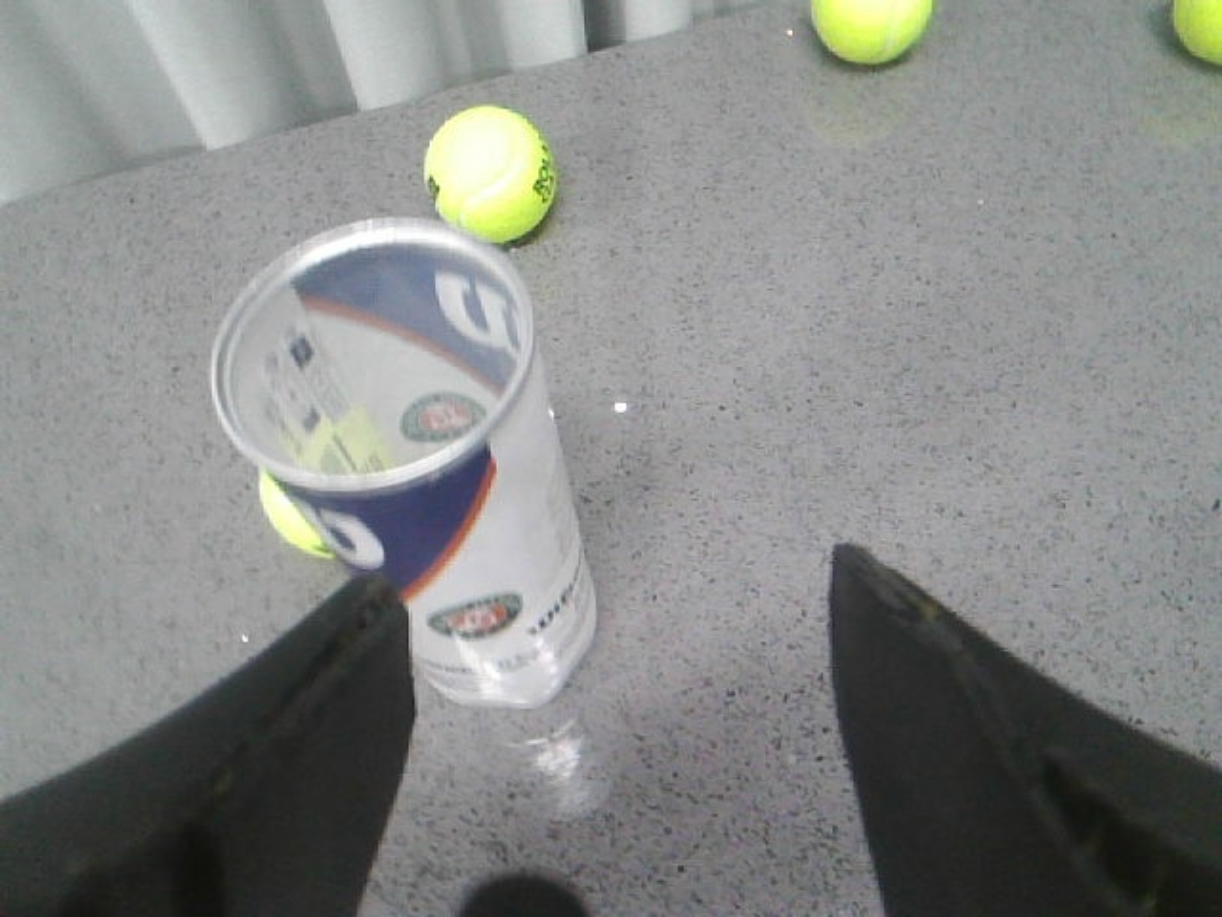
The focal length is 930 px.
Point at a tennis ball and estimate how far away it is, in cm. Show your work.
Pixel: (489, 170)
Edge pixels: (430, 145), (551, 197)
Apparent span = √((551 - 430)² + (197 - 145)²) = 132 px
True span ≈ 6.6 cm
Depth = focal length · true span / apparent span = 930 · 6.6 / 132 = 46.5 cm
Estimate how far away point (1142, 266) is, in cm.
47.4
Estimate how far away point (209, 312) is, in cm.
50.2
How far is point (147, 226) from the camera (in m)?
0.540
